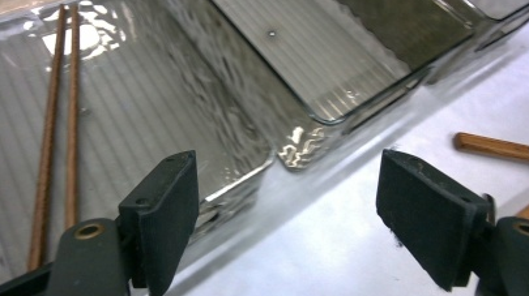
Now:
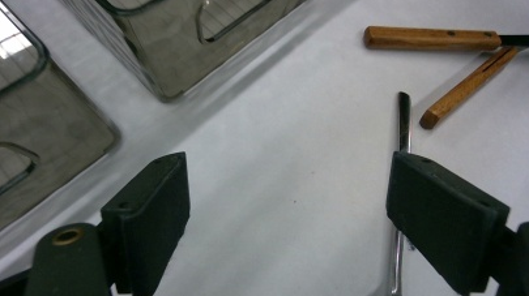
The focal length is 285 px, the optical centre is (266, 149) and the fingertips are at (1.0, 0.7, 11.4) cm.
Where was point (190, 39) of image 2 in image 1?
[337, 134]
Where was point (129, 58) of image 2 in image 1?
[285, 139]
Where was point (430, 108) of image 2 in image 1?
[516, 215]
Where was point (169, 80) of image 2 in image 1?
[304, 157]
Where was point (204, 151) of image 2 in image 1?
[321, 221]
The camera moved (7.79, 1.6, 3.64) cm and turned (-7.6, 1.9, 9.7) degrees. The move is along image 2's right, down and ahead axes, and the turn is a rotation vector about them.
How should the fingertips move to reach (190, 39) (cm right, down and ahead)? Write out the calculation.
Match in image 1: (337, 134)
Lens distortion: small
Without the rotation = (337, 134) rotated by (7.6, -1.9, -9.7) degrees = (322, 85)
Disparity in x = 322 − 190 = 132 px
Pixels from centre = 322 − 266 = 56 px
Depth = (focal length × move right − pixels from centre × move ahead) / disparity = (285 × 7.79 − 56 × 3.64) / 132 = (2220.15 − 203.84) / 132 = 2016.31 / 132 = 15.3 cm
Right of the camera = (x − centre x) × depth / focal length = (190 − 266) × 15.3 / 285 = -4.1 cm
Down from the camera = (y − centre y) × depth / focal length = (39 − 149) × 15.3 / 285 = -5.9 cm
From the fingertips = (right, down, depth) − fingertips = (-4.1, -5.9, 15.3) − (1.0, 0.7, 11.4) = (-5.1, -6.6, 3.9) cm
If I closed now, would that point be between the fingertips? no
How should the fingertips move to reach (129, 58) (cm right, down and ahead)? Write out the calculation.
Match in image 1: (285, 139)
Lens distortion: small
Without the rotation = (285, 139) rotated by (7.6, -1.9, -9.7) degrees = (271, 99)
Disparity in x = 271 − 129 = 142 px
Pixels from centre = 271 − 266 = 5 px
Depth = (focal length × move right − pixels from centre × move ahead) / disparity = (285 × 7.79 − 5 × 3.64) / 142 = (2220.15 − 18.2) / 142 = 2201.95 / 142 = 15.5 cm
Right of the camera = (x − centre x) × depth / focal length = (129 − 266) × 15.5 / 285 = -7.5 cm
Down from the camera = (y − centre y) × depth / focal length = (58 − 149) × 15.5 / 285 = -4.9 cm
From the fingertips = (right, down, depth) − fingertips = (-7.5, -4.9, 15.5) − (1.0, 0.7, 11.4) = (-8.5, -5.6, 4.1) cm
If I closed now, would that point be between the fingertips? no
